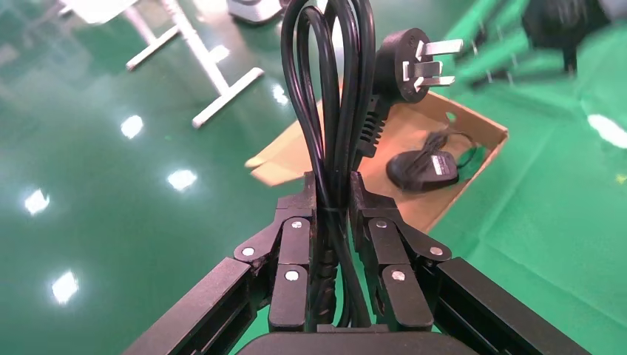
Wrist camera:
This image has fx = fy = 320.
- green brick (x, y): not in the image
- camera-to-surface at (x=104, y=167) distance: 65 cm
